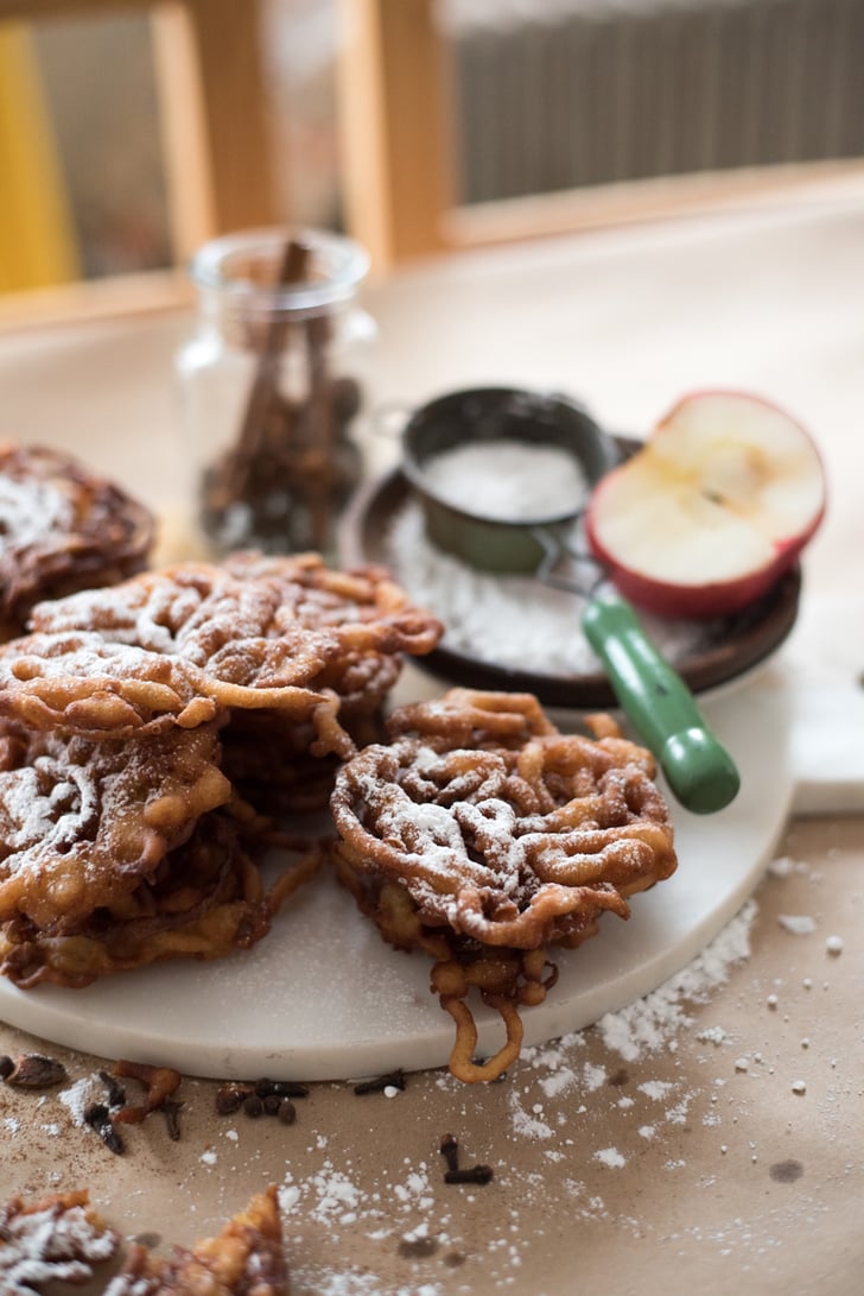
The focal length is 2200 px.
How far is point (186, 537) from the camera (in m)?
0.752
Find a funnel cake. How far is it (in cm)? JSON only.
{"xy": [497, 845], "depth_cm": 55.6}
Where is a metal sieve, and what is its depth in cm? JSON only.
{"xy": [547, 555], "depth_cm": 67.3}
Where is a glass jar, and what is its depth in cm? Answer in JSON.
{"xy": [277, 387], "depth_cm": 71.8}
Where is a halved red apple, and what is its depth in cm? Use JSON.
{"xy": [710, 506], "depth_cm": 67.1}
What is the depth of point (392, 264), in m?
0.943
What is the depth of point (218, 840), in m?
0.579
